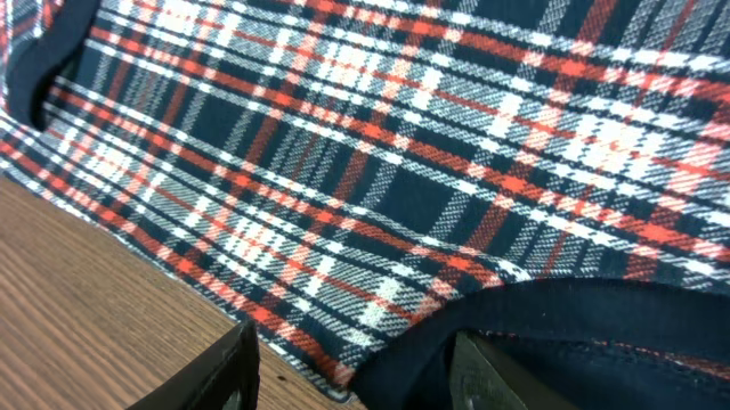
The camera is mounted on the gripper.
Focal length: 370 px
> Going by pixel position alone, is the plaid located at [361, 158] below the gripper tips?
No.
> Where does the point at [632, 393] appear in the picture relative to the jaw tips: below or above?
Below.
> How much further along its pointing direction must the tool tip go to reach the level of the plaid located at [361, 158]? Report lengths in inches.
2.2 inches.
